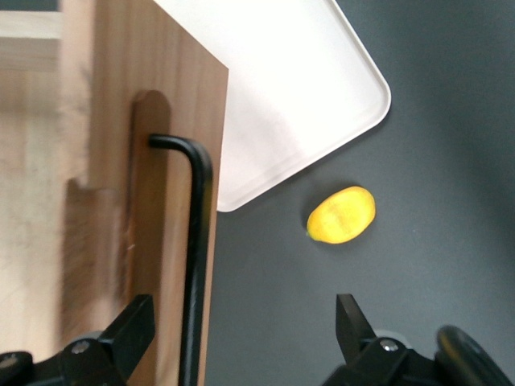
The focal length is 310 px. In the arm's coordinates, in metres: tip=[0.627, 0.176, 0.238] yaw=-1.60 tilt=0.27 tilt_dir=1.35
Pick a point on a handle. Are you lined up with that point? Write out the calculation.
Handle: pixel (197, 265)
Going straight down, the gripper lands at: (307, 218)
Gap right in the image ≈ -0.015 m
Gap up in the image ≈ 0.022 m (as if seen from straight overhead; perspective puts the point's pixel below the landing spot)
Image right, in the arm's axes = (cos(yaw), sin(yaw)) = (cos(-1.60), sin(-1.60)) = (-0.029, -1.000)
Image up, in the arm's axes = (-sin(yaw), cos(yaw)) = (1.000, -0.029)
Move = gap right × image right + gap up × image up = -0.015 × (-0.029, -1.000) + 0.022 × (1.000, -0.029) = (0.022, 0.014) m
New position = tip + move = (0.627, 0.176) + (0.022, 0.014) = (0.649, 0.190) m
Distance to move = √(0.022² + 0.014²) = 0.026 m
Lined up (within 0.02 m)? 0.026 ≥ 0.02, so no
